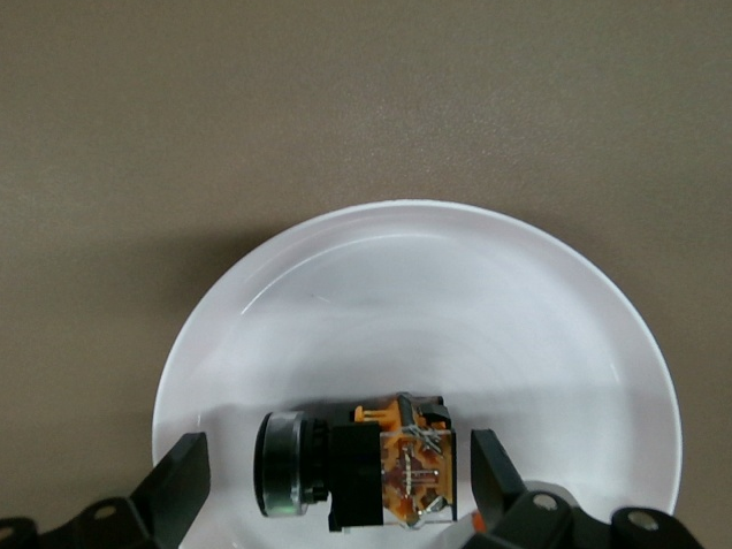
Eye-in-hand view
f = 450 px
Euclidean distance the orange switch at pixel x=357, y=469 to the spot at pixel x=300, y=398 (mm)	38
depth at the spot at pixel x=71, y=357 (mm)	177
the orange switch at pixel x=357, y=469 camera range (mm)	148
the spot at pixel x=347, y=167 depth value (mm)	161
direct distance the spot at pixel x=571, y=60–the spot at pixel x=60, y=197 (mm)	192
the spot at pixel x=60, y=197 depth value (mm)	167
